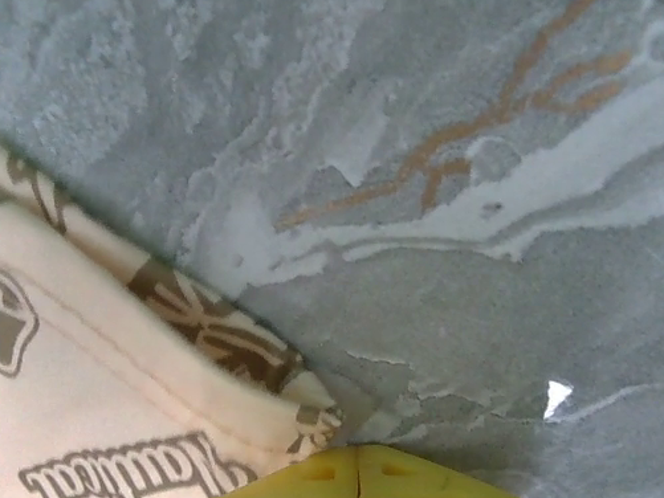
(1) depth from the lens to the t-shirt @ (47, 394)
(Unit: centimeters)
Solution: ~10 cm
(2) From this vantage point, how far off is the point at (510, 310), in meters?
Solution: ~0.07 m
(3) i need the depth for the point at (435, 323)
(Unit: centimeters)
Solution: ~8 cm
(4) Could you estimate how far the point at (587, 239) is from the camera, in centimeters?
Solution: ~6 cm
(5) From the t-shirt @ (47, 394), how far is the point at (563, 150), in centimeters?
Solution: ~10 cm
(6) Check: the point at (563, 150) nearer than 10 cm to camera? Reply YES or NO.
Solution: YES
